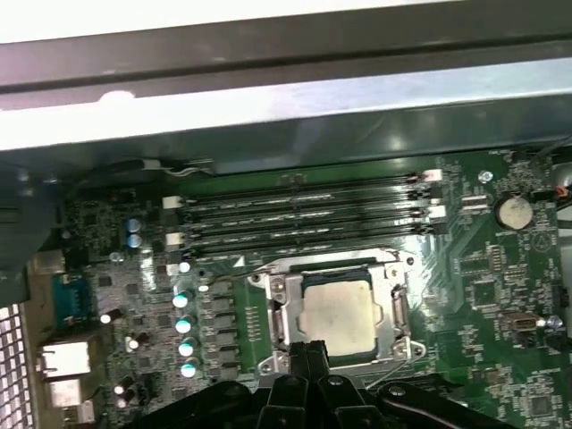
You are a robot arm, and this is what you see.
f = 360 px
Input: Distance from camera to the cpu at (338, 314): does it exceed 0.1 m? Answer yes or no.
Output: Yes.
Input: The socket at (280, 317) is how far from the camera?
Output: Approximately 0.211 m.
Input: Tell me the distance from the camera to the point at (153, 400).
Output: Approximately 0.215 m.
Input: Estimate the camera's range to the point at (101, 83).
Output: Approximately 0.064 m.
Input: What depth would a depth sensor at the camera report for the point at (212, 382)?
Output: Approximately 0.217 m.
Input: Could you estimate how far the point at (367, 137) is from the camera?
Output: Approximately 0.157 m.
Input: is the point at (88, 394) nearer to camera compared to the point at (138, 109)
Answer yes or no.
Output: No.
